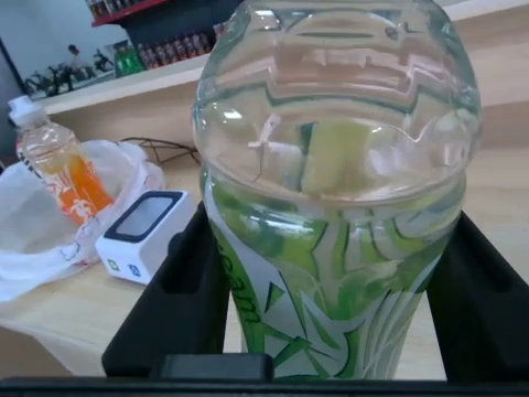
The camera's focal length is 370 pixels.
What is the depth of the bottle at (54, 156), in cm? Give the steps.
Actual size ~ 6.8 cm
Endpoints: (35, 170), (76, 141)
Size in the image = sqrt((76 - 35)**2 + (170 - 141)**2) = 50 px
Distance from the camera = focal length * actual size / size in the image = 370 * 6.8 / 50 = 50.3 cm
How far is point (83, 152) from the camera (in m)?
0.56
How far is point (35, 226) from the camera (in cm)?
66.4
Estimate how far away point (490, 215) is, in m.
0.37
